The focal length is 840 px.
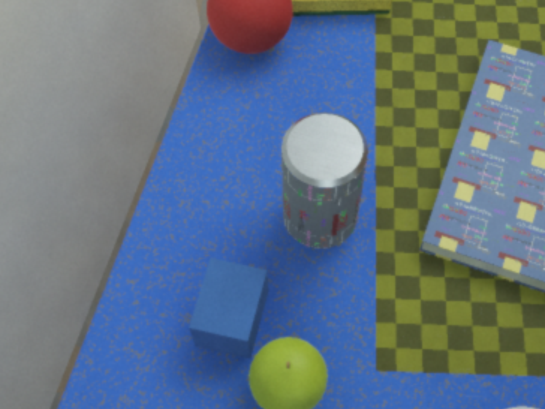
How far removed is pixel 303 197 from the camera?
2.124 feet

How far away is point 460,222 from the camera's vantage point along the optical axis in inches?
28.15

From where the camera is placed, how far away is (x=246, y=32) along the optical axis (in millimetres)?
770

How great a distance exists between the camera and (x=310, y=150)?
2.078 ft

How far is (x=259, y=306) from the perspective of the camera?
0.674 m

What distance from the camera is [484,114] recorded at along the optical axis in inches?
30.04

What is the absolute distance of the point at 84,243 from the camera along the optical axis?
4.292 feet

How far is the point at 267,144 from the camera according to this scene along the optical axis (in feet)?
2.552

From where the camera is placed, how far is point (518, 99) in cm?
77.0
